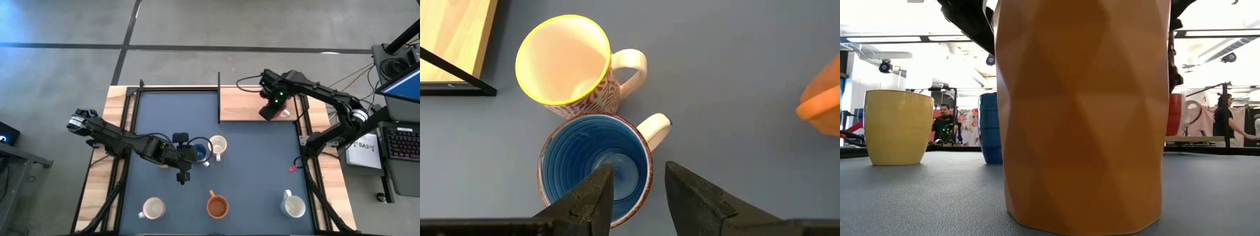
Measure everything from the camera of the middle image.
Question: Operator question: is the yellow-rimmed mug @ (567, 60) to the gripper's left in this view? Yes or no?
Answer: Yes

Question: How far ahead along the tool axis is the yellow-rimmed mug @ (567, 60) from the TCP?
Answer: 0.147 m

